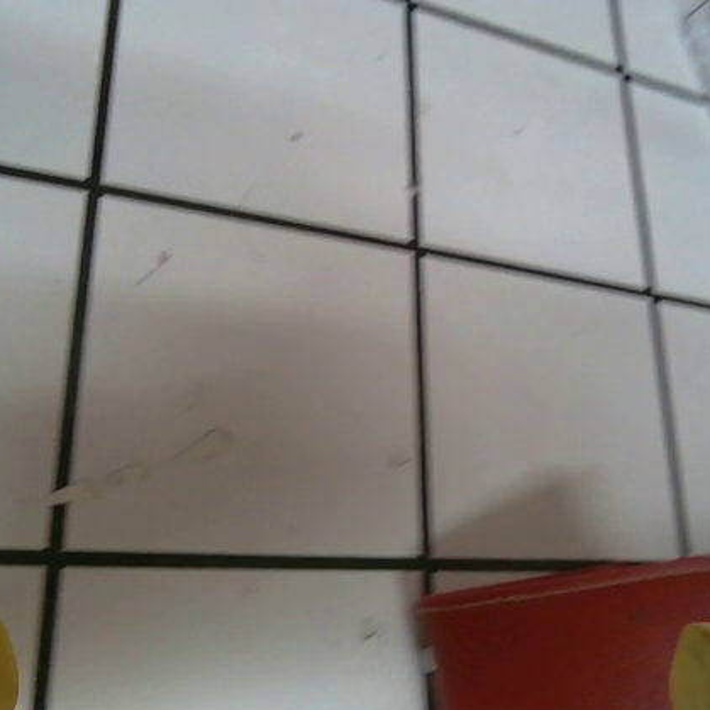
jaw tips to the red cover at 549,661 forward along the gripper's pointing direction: 2.1 inches
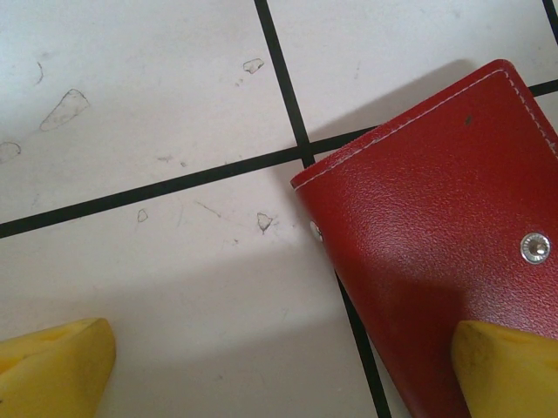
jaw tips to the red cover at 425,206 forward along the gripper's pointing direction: 0.6 inches
